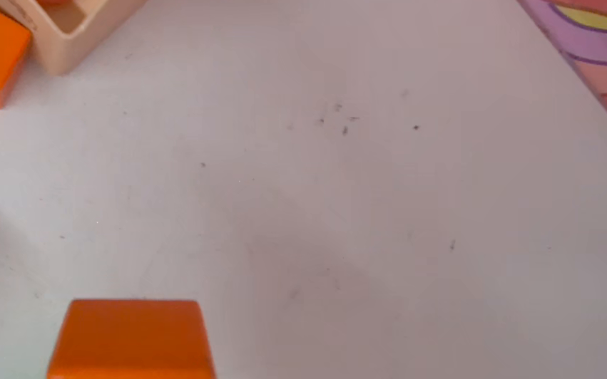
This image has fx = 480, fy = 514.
What distance separates the spot at x=600, y=102 from the camera (centimeters)? No need to be exact. Just the number.

48

How far off is the spot at x=319, y=281 from whoever took this picture (centimeters)? No need to be exact. Just the number.

29

I'd like the distance from the camera to the spot at x=47, y=265. I need it in centimeters. No need to be exact. Just the number.

20

